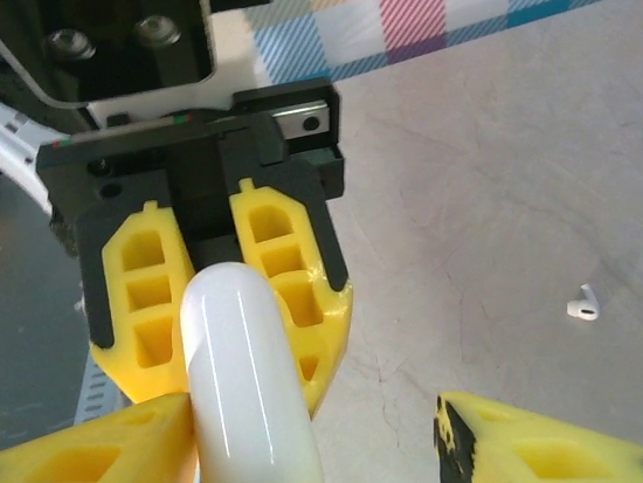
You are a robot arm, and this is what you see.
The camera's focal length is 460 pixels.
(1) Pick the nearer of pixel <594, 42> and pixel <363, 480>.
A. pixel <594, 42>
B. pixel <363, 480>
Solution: B. pixel <363, 480>
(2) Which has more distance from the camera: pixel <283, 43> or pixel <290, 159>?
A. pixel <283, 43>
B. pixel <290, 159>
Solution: A. pixel <283, 43>
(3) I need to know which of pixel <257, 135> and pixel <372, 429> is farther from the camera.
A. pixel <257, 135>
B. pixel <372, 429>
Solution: B. pixel <372, 429>
